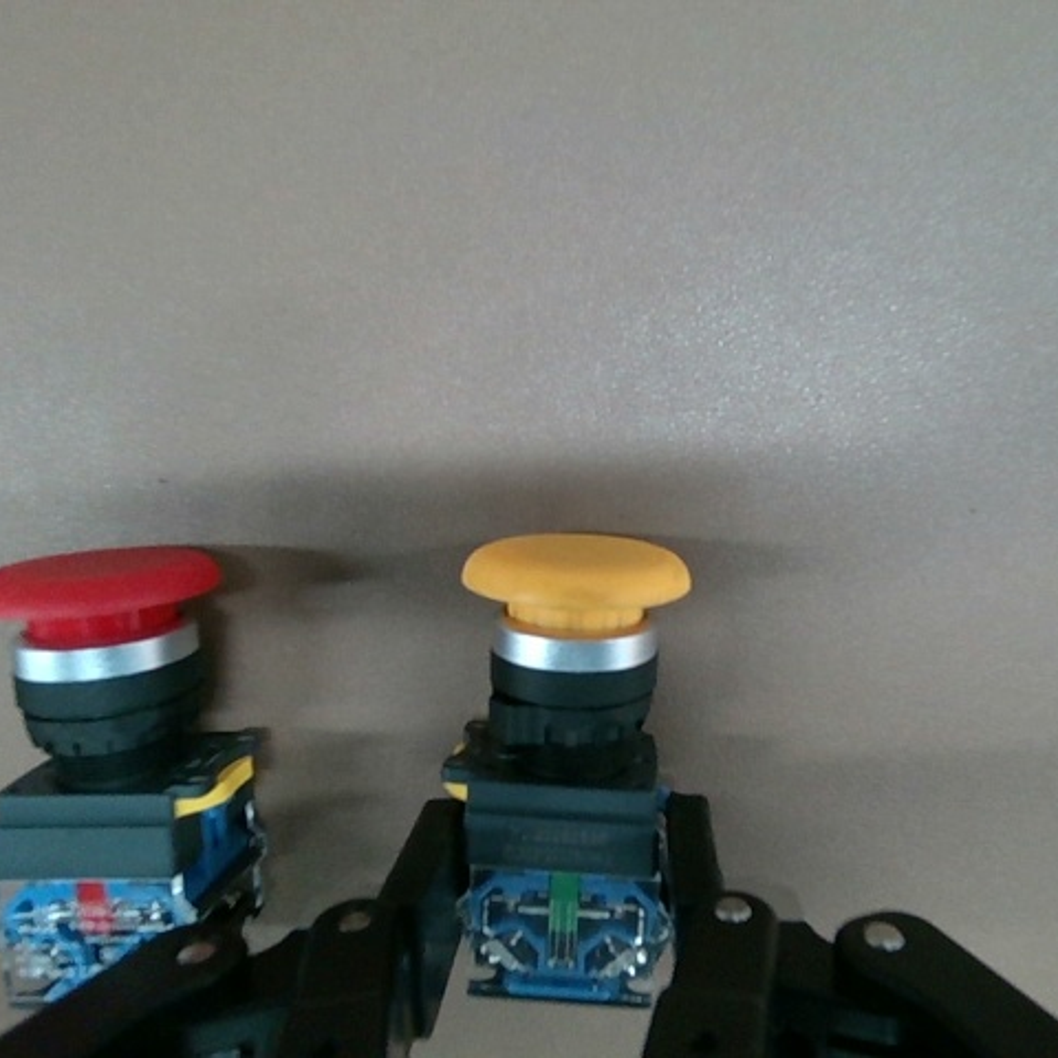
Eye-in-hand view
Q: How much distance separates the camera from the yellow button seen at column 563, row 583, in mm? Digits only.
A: 137
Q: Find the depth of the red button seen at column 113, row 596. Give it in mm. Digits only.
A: 143
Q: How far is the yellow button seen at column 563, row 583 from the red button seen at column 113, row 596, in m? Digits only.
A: 0.076
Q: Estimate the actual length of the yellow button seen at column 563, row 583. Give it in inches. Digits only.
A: 1.5
